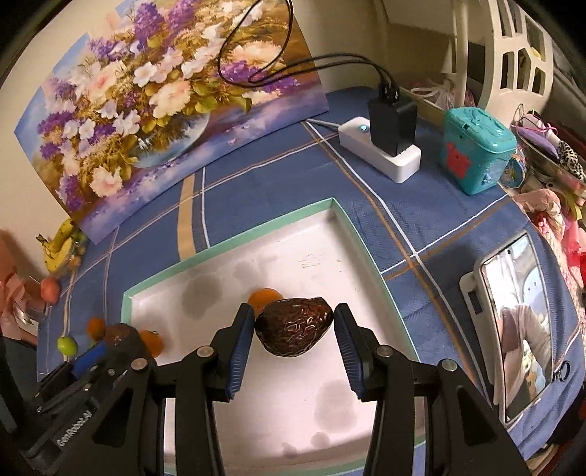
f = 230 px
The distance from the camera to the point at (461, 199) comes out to 20.0 cm.
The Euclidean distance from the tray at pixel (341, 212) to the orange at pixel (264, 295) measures 10.4 cm.
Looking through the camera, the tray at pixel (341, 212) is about 20.8 cm away.
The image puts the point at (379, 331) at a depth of 17.0 cm.
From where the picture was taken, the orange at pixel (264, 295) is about 18.3 cm away.
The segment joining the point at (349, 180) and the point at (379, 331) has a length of 17.6 cm.
